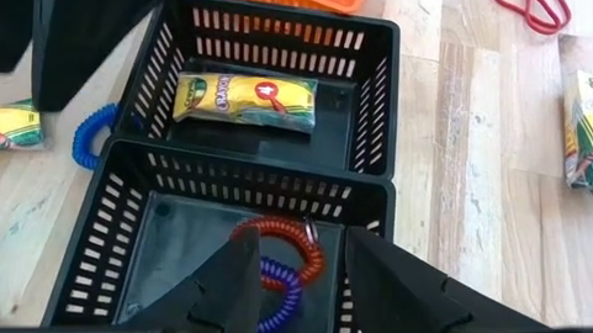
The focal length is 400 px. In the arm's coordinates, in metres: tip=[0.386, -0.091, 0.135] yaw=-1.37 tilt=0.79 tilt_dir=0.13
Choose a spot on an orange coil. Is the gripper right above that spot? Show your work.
Orange coil: pixel (276, 227)
Spot straight below the gripper: (266, 303)
Error right in the picture ≈ 0.006 m
Error up in the picture ≈ 0.043 m
Picture right, in the arm's axes = (cos(yaw), sin(yaw)) = (cos(-1.37), sin(-1.37)) = (0.199, -0.980)
Picture up, in the arm's axes = (-sin(yaw), cos(yaw)) = (0.980, 0.199)
Move = error right * picture right + error up * picture up = 0.006 * (0.199, -0.980) + 0.043 * (0.980, 0.199) = (0.043, 0.003) m
New position = tip + move = (0.386, -0.091) + (0.043, 0.003) = (0.429, -0.088) m
Length of the move = sqrt(0.043^2 + 0.003^2) = 0.043 m
Lined up (within 0.02 m)? 0.043 >= 0.02, so no
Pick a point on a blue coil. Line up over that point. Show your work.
Blue coil: pixel (101, 119)
Spot straight below the gripper: (266, 303)
Error right in the picture ≈ -0.114 m
Error up in the picture ≈ 0.120 m
Picture right, in the arm's axes = (cos(yaw), sin(yaw)) = (cos(-1.37), sin(-1.37)) = (0.199, -0.980)
Picture up, in the arm's axes = (-sin(yaw), cos(yaw)) = (0.980, 0.199)
Move = error right * picture right + error up * picture up = -0.114 * (0.199, -0.980) + 0.120 * (0.980, 0.199) = (0.095, 0.136) m
New position = tip + move = (0.386, -0.091) + (0.095, 0.136) = (0.481, 0.045) m
Length of the move = sqrt(0.095^2 + 0.136^2) = 0.166 m
Lined up already (within 0.02 m)? 0.166 >= 0.02, so no
